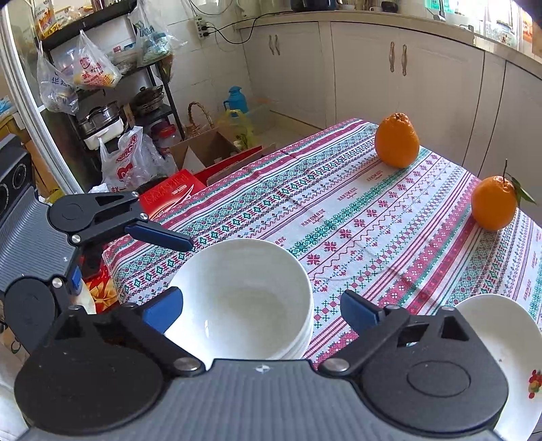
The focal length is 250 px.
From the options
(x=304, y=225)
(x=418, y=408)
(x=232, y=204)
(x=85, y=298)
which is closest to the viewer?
(x=418, y=408)

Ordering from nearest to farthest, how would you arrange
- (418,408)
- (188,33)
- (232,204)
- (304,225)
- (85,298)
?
(418,408) < (85,298) < (304,225) < (232,204) < (188,33)

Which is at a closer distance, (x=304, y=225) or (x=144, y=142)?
(x=304, y=225)

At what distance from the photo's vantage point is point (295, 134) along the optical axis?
160.5 centimetres

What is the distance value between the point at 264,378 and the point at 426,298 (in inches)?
10.04

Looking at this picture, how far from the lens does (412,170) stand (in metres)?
0.374

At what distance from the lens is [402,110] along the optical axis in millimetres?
896

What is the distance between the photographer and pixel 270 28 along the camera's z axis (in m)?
1.175

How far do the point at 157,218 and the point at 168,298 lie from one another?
0.297 meters

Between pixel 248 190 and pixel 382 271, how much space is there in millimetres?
232

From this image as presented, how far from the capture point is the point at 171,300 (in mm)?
118

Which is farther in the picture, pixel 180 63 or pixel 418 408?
pixel 180 63

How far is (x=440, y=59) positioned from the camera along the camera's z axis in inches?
23.27

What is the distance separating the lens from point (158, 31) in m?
0.838

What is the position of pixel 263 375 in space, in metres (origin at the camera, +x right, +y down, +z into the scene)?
(0.000, 0.033, 0.052)

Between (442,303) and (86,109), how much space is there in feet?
5.950

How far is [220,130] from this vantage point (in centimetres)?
109.1

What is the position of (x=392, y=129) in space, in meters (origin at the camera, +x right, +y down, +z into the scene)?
(0.204, -0.163, 0.336)

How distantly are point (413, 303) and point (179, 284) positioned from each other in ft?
0.768

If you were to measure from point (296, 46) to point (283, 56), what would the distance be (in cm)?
15.1

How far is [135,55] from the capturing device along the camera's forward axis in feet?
3.066

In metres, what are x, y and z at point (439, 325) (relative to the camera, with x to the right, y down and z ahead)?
(0.062, 0.032, 0.068)

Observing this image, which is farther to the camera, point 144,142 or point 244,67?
point 244,67
